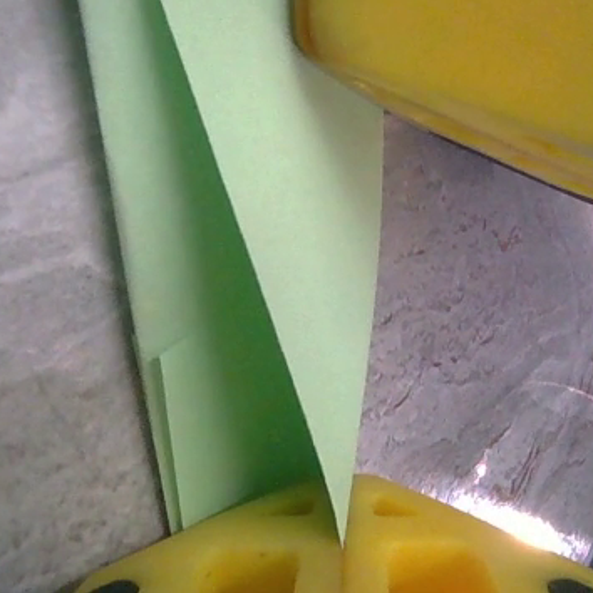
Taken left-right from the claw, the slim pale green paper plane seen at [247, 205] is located 1 cm left.
